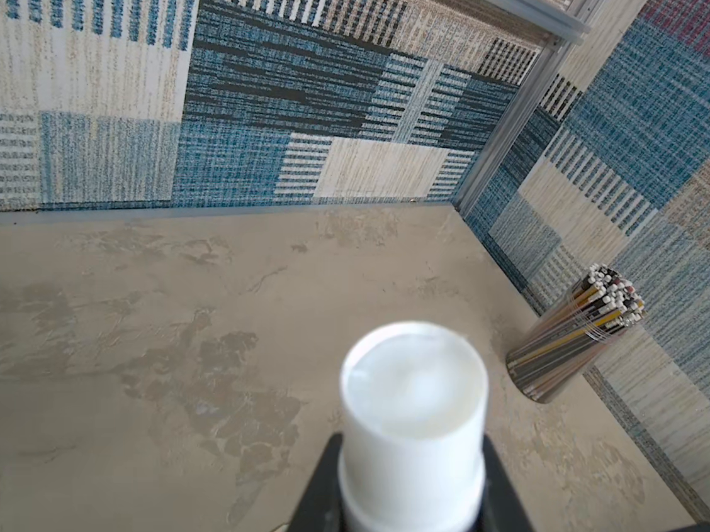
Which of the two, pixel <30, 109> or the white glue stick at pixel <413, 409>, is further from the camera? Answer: pixel <30, 109>
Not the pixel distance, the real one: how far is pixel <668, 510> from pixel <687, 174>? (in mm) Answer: 428
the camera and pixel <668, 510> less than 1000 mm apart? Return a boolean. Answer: True
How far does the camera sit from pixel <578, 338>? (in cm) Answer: 50.8
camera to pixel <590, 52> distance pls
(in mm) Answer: 636
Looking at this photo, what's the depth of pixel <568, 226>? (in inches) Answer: 27.9
